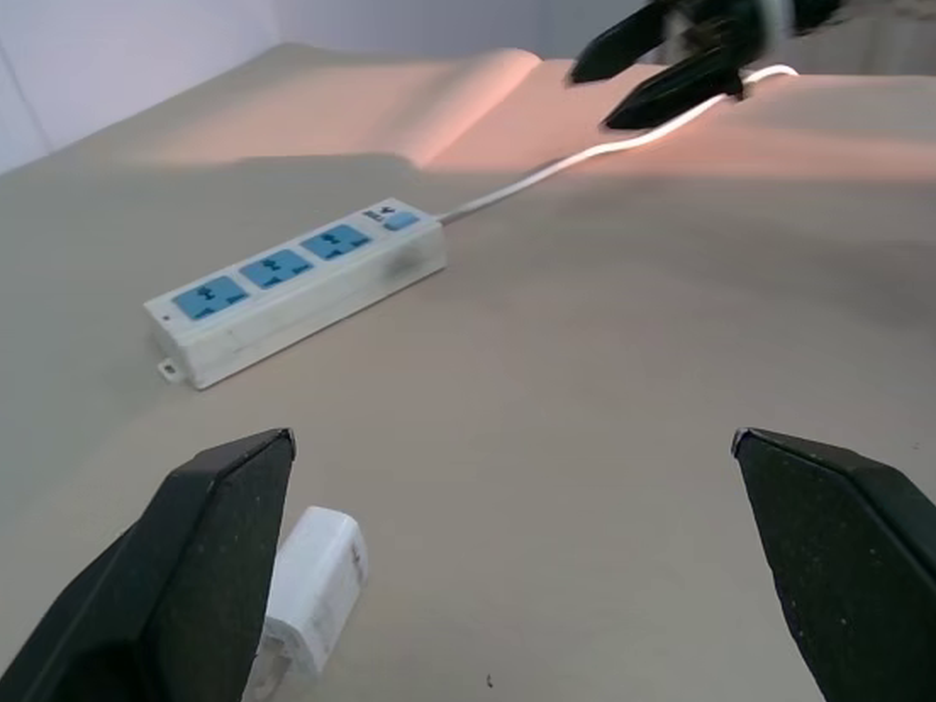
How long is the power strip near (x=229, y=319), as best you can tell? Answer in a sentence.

Physically, the power strip near (x=229, y=319) is about 172 mm in length.

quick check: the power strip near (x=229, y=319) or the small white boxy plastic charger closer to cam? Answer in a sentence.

Of the two, the power strip near (x=229, y=319) and the small white boxy plastic charger, the one nearest the camera is the small white boxy plastic charger.

